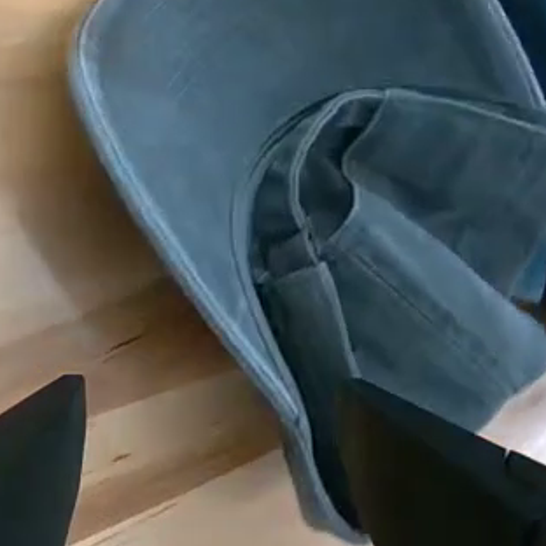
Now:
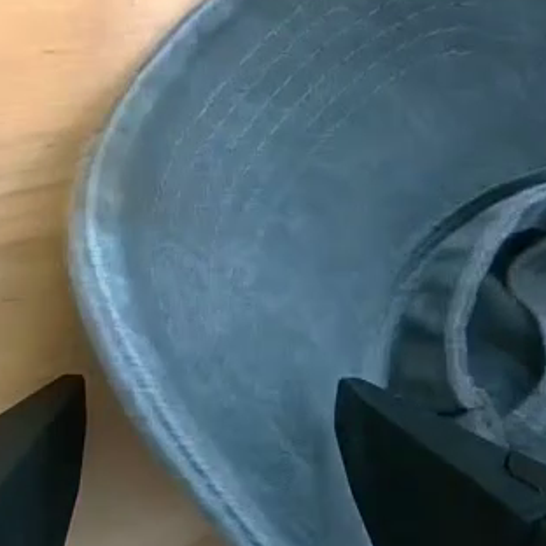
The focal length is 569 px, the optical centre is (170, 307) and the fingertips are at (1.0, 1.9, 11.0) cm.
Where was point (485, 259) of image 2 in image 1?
[312, 132]
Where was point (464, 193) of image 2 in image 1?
[312, 96]
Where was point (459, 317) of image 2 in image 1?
[295, 167]
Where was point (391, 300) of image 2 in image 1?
[260, 158]
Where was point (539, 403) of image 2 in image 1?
[344, 232]
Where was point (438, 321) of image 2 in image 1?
[285, 171]
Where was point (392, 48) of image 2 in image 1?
out of view
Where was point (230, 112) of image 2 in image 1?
[166, 17]
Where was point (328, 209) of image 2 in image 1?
[221, 89]
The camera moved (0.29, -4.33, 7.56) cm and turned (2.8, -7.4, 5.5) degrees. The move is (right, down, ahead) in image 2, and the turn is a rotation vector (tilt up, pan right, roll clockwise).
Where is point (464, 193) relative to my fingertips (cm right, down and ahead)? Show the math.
Same point in image 1: (312, 96)
Lens distortion: small
Corrected for the turn = (312, 96) rotated by (-2.8, 7.4, -5.5) degrees = (369, 103)
Disparity in x = 369 - 464 = -95 px
Pixels from centre = 369 - 170 = 199 px
Depth = (focal length * move right - pixels from centre * move ahead) / disparity = (569 * 0.29 - 199 * 7.56) / (-95) = (165.01 - 1504.44) / (-95) = -1339.43 / (-95) = 14.1 cm
Right of the camera = (x - centre x) * depth / focal length = (464 - 170) * 14.1 / 569 = 7.3 cm
Down from the camera = (y - centre y) * depth / focal length = (193 - 307) * 14.1 / 569 = -2.8 cm
From the fingertips = (right, down, depth) - fingertips = (7.3, -2.8, 14.1) - (1.0, 1.9, 11.0) = (6.3, -4.7, 3.1) cm
Between the fingers? no
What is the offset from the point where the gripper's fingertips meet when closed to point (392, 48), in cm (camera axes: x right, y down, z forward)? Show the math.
Same point in image 1: out of view, so can't triangulate
Depth ~ 13.9 cm
Right of the camera = (x - centre x) * depth / focal length = (392 - 170) * 13.9 / 569 = 5.4 cm
Down from the camera = (y - centre y) * depth / focal length = (48 - 307) * 13.9 / 569 = -6.3 cm
From the fingertips = (right, down, depth) - fingertips = (5.4, -6.3, 13.9) - (1.0, 1.9, 11.0) = (4.4, -8.2, 2.9) cm
Between the fingers? no
